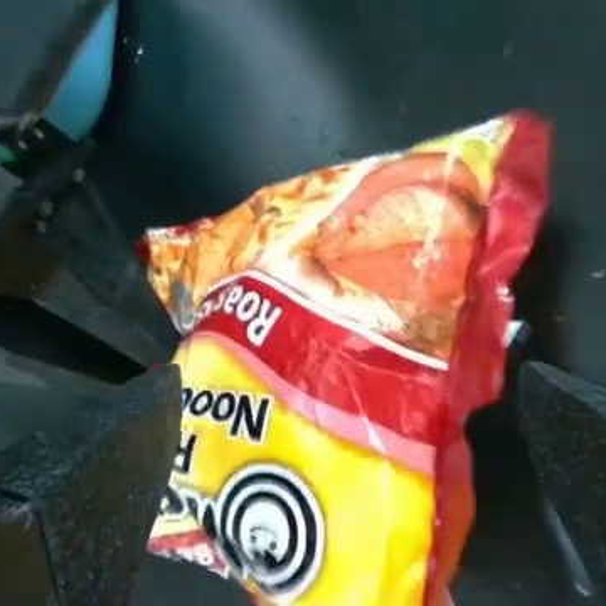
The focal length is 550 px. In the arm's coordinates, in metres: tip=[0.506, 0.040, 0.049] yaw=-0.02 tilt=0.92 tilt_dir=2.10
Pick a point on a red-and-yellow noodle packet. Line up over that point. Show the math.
Red-and-yellow noodle packet: at (332, 288)
Spot straight below the gripper: (363, 393)
Error right in the picture: about -0.005 m
Error up in the picture: about 0.024 m
Picture right, in the arm's axes = (cos(yaw), sin(yaw)) = (cos(-0.02), sin(-0.02)) = (1.000, -0.020)
Picture up, in the arm's axes = (-sin(yaw), cos(yaw)) = (0.020, 1.000)
Move = error right * picture right + error up * picture up = -0.005 * (1.000, -0.020) + 0.024 * (0.020, 1.000) = (-0.005, 0.024) m
Goal = tip + move = (0.506, 0.040) + (-0.005, 0.024) = (0.501, 0.064) m
Distance to move = sqrt((-0.005)^2 + 0.024^2) = 0.025 m
Lined up to begin with (within 0.02 m)? 0.025 >= 0.02, so no
